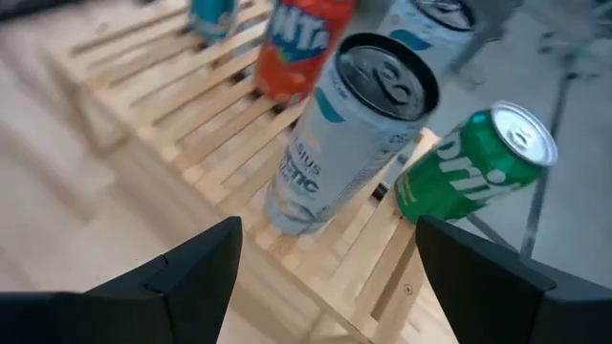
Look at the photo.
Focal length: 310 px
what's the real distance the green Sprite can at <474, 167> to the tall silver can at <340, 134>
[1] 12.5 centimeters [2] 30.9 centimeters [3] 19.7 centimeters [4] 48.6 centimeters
[1] 12.5 centimeters

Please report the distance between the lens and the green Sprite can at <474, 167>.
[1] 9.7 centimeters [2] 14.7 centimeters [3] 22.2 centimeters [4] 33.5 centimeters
[3] 22.2 centimeters

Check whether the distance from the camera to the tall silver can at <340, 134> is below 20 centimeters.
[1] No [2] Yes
[2] Yes

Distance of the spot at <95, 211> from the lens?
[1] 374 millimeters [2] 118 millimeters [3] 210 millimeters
[1] 374 millimeters

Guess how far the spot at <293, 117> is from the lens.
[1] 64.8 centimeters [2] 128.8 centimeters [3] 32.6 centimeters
[3] 32.6 centimeters

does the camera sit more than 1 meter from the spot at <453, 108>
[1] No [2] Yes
[2] Yes

